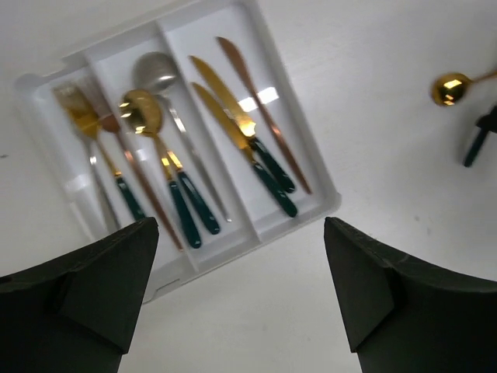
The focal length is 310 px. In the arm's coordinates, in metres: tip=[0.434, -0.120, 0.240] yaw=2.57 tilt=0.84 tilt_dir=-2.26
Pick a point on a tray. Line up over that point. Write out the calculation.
Tray: pixel (187, 29)
Spot straight below the gripper: (223, 193)
Offset right in the picture ~ -0.038 m
Offset up in the picture ~ 0.186 m
Picture right, in the arm's axes = (cos(yaw), sin(yaw)) = (cos(2.57), sin(2.57)) = (-0.841, 0.541)
Picture up, in the arm's axes = (-sin(yaw), cos(yaw)) = (-0.541, -0.841)
Move = offset right * picture right + offset up * picture up = -0.038 * (-0.841, 0.541) + 0.186 * (-0.541, -0.841) = (-0.069, -0.177) m
Goal = tip + move = (0.434, -0.120) + (-0.069, -0.177) = (0.365, -0.297) m
Distance to move = sqrt((-0.069)**2 + (-0.177)**2) = 0.190 m
Lined up before moving (within 0.02 m)? 0.190 >= 0.02, so no
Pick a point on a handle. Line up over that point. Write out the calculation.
Handle: pixel (280, 196)
Spot straight below the gripper: (223, 193)
Offset right in the picture ~ 0.069 m
Offset up in the picture ~ -0.004 m
Picture right, in the arm's axes = (cos(yaw), sin(yaw)) = (cos(2.57), sin(2.57)) = (-0.841, 0.541)
Picture up, in the arm's axes = (-sin(yaw), cos(yaw)) = (-0.541, -0.841)
Move = offset right * picture right + offset up * picture up = 0.069 * (-0.841, 0.541) + (-0.004) * (-0.541, -0.841) = (-0.056, 0.041) m
Goal = tip + move = (0.434, -0.120) + (-0.056, 0.041) = (0.378, -0.079) m
Distance to move = sqrt((-0.056)**2 + 0.041**2) = 0.069 m
Lined up before moving (within 0.02 m)? 0.069 >= 0.02, so no
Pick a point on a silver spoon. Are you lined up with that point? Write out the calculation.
Silver spoon: pixel (154, 71)
Spot straight below the gripper: (223, 193)
Offset right in the picture ~ -0.074 m
Offset up in the picture ~ 0.135 m
Picture right, in the arm's axes = (cos(yaw), sin(yaw)) = (cos(2.57), sin(2.57)) = (-0.841, 0.541)
Picture up, in the arm's axes = (-sin(yaw), cos(yaw)) = (-0.541, -0.841)
Move = offset right * picture right + offset up * picture up = -0.074 * (-0.841, 0.541) + 0.135 * (-0.541, -0.841) = (-0.011, -0.154) m
Goal = tip + move = (0.434, -0.120) + (-0.011, -0.154) = (0.423, -0.274) m
Distance to move = sqrt((-0.011)**2 + (-0.154)**2) = 0.154 m
Lined up (within 0.02 m)? 0.154 >= 0.02, so no
